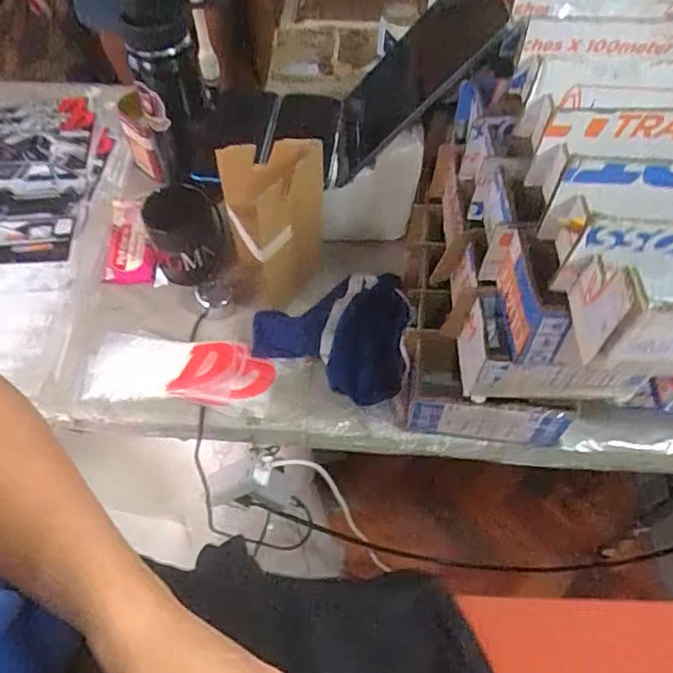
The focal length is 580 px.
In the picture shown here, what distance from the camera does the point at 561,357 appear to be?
473 millimetres

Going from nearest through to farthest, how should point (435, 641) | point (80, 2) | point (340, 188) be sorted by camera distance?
1. point (435, 641)
2. point (340, 188)
3. point (80, 2)

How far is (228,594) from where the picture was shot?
406 mm

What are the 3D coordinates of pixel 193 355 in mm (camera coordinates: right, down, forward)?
(-167, 22, 673)

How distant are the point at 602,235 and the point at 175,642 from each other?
1.096 feet

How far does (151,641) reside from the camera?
290 mm

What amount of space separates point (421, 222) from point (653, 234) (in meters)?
0.401

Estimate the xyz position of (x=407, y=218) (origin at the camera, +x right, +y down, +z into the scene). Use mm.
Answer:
(91, -150, 739)

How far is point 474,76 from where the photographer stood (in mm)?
584

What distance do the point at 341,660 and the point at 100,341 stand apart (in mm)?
471

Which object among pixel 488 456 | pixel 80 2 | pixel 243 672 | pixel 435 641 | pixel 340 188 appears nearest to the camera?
pixel 243 672

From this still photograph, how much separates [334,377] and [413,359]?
0.097m

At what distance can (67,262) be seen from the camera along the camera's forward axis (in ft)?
2.525

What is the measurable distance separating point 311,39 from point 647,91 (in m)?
0.559

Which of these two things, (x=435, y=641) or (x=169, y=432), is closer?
(x=435, y=641)

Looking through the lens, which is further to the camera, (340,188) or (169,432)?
(340,188)

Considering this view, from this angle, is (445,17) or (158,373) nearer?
(158,373)

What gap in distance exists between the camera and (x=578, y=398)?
0.547 metres

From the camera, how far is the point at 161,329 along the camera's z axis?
70.1 cm

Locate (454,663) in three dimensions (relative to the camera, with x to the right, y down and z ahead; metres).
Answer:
(0.076, 0.212, 0.376)

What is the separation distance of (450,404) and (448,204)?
24.4 cm

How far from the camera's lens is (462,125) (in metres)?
0.602

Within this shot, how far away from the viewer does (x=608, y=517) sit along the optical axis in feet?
4.325
